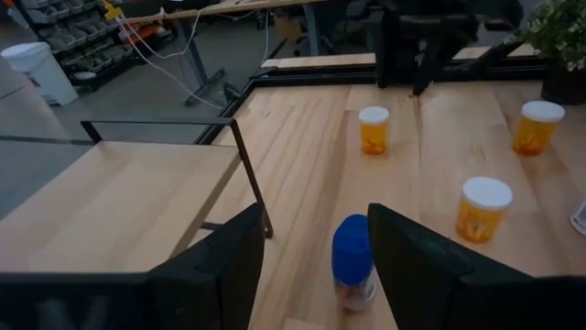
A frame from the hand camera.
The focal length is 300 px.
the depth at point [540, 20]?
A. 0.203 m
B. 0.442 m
B.
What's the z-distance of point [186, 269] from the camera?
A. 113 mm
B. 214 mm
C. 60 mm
C.
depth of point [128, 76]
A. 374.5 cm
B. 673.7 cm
A.
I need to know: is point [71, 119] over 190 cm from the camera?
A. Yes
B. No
A.
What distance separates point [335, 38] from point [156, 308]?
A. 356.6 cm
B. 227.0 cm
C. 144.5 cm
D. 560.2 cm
A.
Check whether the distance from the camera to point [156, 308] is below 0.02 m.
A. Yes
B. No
B.
